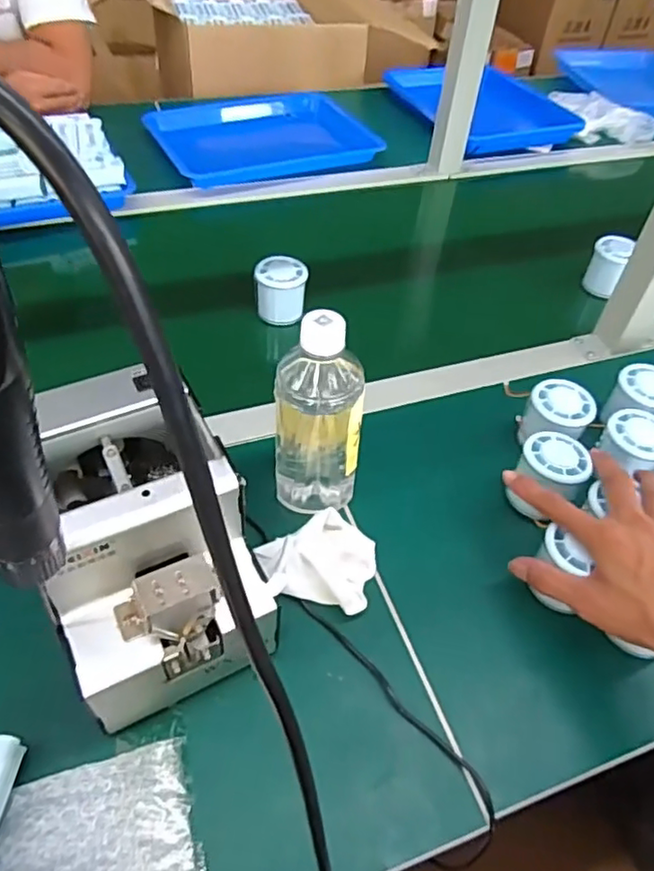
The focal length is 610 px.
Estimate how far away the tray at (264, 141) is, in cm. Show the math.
Opposite edges: (162, 150), (365, 126)
Actual size ≈ 33.9 cm
Size in the image = sqrt((365 - 162)^2 + (150 - 126)^2) = 204 px
Depth = focal length * actual size / size in the image = 610 * 33.9 / 204 = 101.4 cm
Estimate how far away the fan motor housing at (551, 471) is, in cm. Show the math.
Opposite edges: (567, 436), (534, 521)
Actual size ≈ 8.0 cm
Size in the image = sqrt((567 - 534)^2 + (521 - 436)^2) = 91 px
Depth = focal length * actual size / size in the image = 610 * 8.0 / 91 = 53.6 cm
